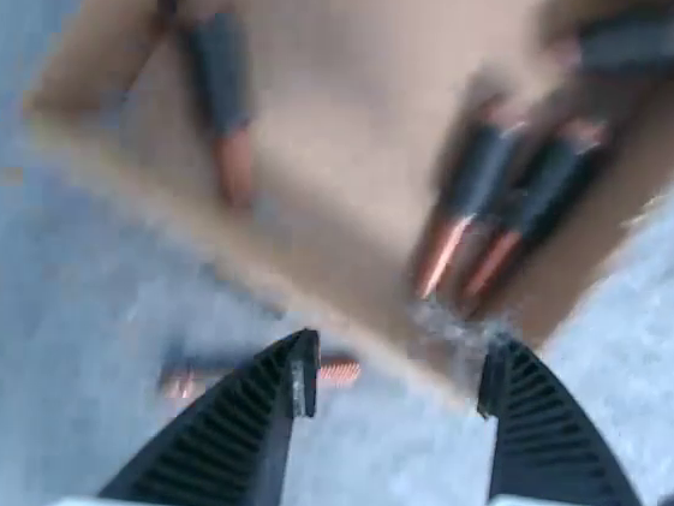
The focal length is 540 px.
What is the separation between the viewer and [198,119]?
0.628ft

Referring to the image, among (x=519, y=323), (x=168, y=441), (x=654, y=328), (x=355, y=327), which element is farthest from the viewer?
(x=654, y=328)

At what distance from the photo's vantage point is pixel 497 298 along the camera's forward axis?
0.666ft

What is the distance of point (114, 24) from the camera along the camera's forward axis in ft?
0.49

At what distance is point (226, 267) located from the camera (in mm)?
204

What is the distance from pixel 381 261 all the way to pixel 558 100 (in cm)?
8.5

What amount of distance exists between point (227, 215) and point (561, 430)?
0.440 ft

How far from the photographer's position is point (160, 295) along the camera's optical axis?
0.21 meters

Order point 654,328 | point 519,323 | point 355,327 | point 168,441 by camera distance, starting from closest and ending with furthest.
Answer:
point 168,441 < point 355,327 < point 519,323 < point 654,328

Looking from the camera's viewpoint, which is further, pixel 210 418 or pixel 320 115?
pixel 320 115

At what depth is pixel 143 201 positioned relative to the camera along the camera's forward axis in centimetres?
14.7

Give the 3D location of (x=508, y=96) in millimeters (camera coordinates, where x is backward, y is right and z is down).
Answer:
(-189, 61, -55)

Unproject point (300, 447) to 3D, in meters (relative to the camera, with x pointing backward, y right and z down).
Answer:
(-0.219, -0.014, 0.078)

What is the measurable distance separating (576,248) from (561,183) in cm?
2.3

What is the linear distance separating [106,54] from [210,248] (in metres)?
0.07

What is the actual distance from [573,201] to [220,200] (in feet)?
0.42

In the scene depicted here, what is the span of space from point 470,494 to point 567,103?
0.16m

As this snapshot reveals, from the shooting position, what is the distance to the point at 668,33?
0.16 metres

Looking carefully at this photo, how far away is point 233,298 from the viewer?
20.6cm

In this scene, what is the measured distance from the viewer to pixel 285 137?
192 millimetres

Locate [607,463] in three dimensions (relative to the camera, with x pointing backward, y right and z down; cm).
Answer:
(-8.4, 4.3, 3.3)

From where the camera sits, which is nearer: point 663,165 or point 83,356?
point 663,165

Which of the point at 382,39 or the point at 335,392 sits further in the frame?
the point at 335,392
